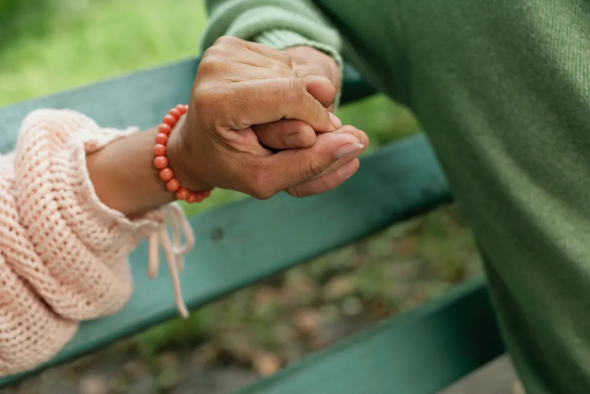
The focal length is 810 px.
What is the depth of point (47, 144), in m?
0.52
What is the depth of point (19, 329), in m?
0.52
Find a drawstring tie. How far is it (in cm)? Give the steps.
Pixel: (171, 251)
Edge pixels: (171, 203), (182, 317)
Size in pixels = √((182 − 171)² + (317 − 203)²) = 115 px
Physical size ≈ 8.2 cm
Distance = focal length × physical size / size in pixels = 810 × 8.2 / 115 = 57.8 cm
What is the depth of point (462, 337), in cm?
70.7
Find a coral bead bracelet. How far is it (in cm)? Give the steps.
Pixel: (164, 159)
Edge pixels: (164, 117), (189, 203)
Size in pixels = √((189 − 164)² + (203 − 117)²) = 90 px
Physical size ≈ 5.8 cm
Distance = focal length × physical size / size in pixels = 810 × 5.8 / 90 = 52.2 cm
